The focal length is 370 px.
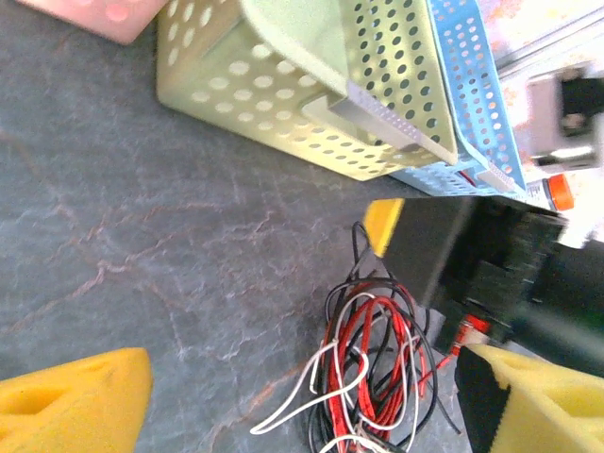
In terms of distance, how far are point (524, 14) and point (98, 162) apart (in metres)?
0.750

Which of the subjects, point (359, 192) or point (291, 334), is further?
point (359, 192)

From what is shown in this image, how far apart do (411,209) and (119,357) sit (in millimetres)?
147

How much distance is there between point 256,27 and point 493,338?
149mm

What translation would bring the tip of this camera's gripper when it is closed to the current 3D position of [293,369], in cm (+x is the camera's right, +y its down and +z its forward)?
(-0.3, 5.0, 12.7)

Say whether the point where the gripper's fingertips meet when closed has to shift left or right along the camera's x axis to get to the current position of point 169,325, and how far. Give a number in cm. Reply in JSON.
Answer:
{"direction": "left", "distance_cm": 6.1}

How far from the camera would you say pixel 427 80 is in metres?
0.302

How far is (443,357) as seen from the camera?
0.355 m

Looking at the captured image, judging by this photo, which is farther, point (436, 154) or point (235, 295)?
point (436, 154)

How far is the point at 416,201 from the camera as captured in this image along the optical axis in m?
0.184

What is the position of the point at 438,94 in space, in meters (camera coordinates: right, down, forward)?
(0.112, -0.105, 0.293)

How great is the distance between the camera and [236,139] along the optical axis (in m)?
0.232

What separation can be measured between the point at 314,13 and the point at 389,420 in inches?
13.10

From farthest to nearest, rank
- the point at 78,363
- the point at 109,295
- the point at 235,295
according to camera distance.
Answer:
the point at 235,295 > the point at 109,295 > the point at 78,363

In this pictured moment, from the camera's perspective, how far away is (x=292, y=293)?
236 millimetres

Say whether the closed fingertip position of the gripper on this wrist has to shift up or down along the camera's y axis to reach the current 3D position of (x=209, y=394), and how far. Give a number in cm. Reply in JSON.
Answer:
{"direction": "down", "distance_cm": 4.7}

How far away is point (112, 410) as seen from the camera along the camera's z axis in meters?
0.078

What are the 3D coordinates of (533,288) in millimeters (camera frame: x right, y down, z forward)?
(96, 25, 149)

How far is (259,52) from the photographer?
151 millimetres

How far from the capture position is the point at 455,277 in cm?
17.8

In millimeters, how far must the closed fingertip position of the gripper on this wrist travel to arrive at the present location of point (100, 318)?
102

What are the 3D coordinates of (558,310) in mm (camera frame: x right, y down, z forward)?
(101, 32, 143)

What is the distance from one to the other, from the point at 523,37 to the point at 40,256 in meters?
0.835

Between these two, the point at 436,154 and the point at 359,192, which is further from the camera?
the point at 359,192

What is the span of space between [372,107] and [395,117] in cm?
2.6

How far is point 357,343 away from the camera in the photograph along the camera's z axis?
24.9cm

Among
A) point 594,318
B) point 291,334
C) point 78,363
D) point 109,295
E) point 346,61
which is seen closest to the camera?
point 78,363
